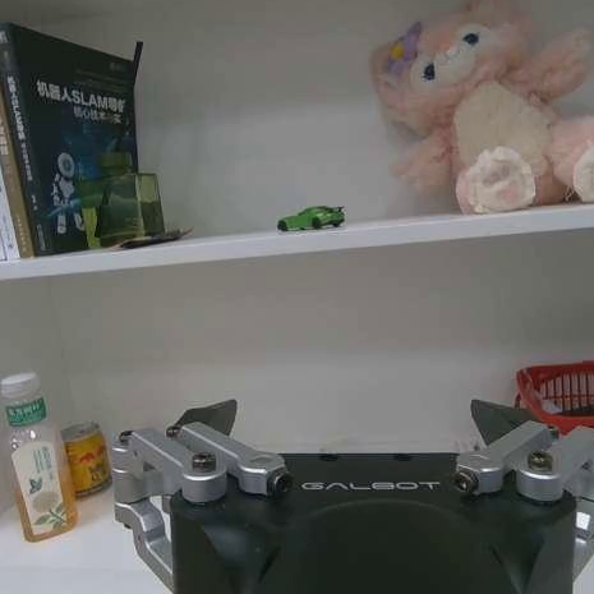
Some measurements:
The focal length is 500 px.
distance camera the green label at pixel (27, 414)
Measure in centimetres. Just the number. 60.0
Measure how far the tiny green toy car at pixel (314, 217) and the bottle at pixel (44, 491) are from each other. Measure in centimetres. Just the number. 46.7
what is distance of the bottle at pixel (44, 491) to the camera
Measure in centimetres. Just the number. 60.5
